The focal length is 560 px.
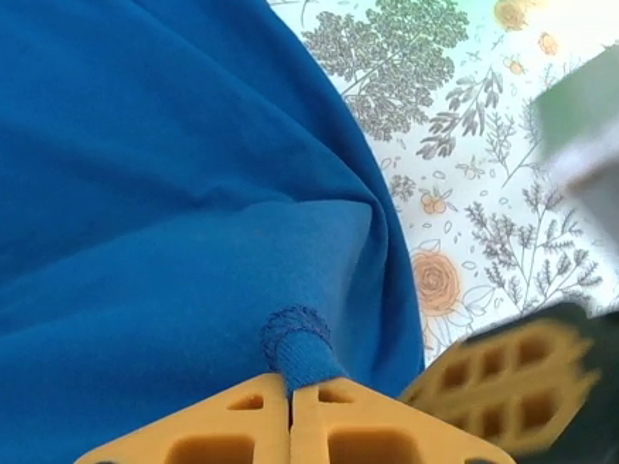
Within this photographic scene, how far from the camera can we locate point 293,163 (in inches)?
12.87

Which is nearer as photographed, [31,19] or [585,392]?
[585,392]

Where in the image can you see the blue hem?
(301, 348)

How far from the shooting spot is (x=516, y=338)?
165 millimetres

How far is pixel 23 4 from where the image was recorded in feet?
1.047

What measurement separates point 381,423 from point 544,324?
105mm

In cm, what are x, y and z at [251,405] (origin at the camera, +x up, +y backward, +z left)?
(-2.5, -8.3, 0.9)

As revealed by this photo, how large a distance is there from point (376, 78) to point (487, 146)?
9.3cm

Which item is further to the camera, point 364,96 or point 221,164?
point 364,96

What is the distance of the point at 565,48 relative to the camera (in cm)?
45.2

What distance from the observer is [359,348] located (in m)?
0.309

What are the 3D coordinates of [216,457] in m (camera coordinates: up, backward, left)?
(-0.030, -0.075, 0.012)

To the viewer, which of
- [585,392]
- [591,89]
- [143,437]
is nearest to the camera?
[143,437]

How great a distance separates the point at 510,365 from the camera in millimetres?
161

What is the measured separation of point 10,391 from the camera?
0.777 feet

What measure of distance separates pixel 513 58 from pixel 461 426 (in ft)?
1.161

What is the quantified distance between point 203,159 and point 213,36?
3.26 inches

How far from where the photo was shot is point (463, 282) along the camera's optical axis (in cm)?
36.2
